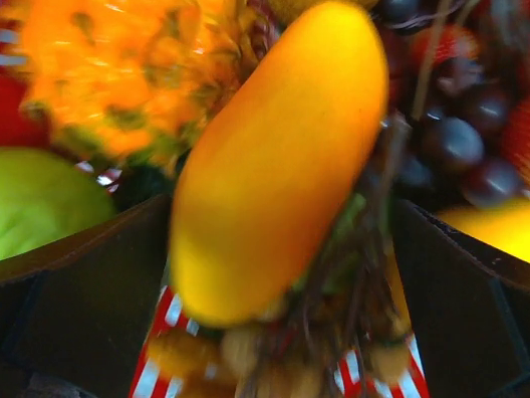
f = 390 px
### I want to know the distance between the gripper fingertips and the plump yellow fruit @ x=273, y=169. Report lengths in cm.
Roughly 3.6 cm

